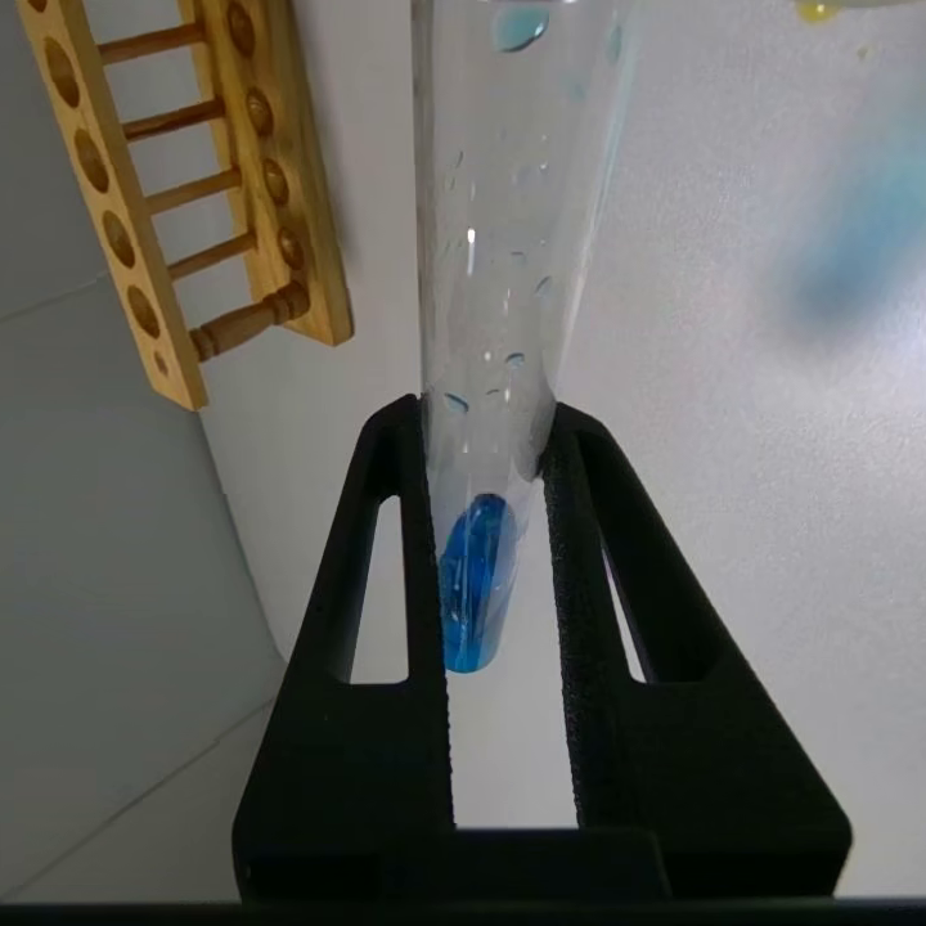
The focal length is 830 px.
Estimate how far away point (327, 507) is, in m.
0.515
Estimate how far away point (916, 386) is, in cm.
20.2
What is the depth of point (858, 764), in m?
0.276
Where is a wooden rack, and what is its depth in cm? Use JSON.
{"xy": [297, 259], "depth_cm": 37.5}
